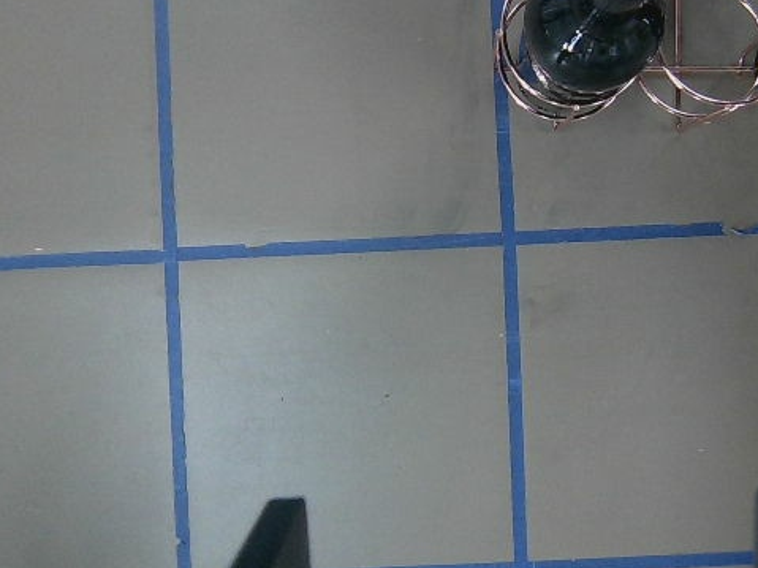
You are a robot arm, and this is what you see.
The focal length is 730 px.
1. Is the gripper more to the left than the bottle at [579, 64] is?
yep
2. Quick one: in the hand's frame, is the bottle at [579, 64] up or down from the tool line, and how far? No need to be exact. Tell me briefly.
Shift 5 inches up to line up.
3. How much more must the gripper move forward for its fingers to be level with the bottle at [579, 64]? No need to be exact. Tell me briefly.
Around 8 inches to go.
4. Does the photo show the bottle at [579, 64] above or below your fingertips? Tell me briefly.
The bottle at [579, 64] appears above the fingertips in the photo.
